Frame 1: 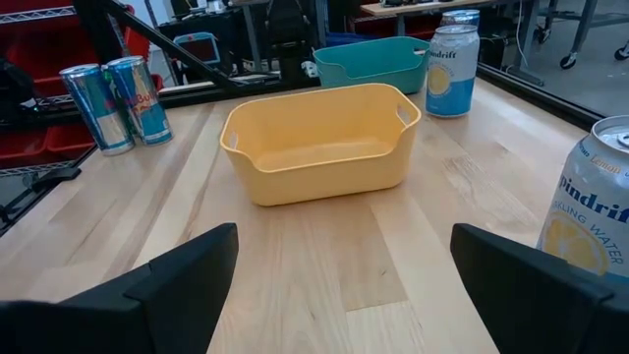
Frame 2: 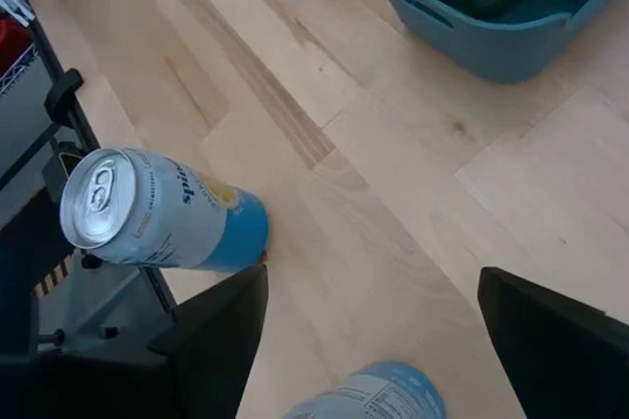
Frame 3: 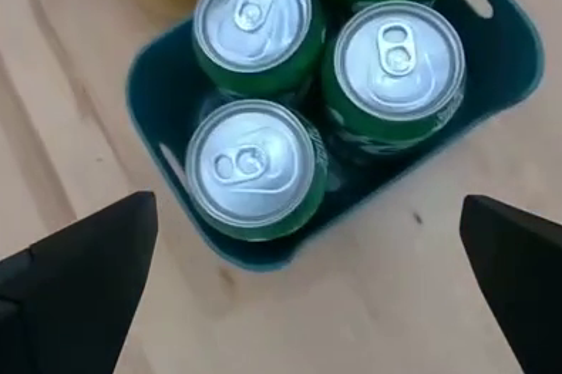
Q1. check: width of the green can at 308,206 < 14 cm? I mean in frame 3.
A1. yes

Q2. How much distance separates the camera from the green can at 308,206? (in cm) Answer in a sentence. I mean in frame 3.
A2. The camera is separated from the green can at 308,206 by 19.3 cm.

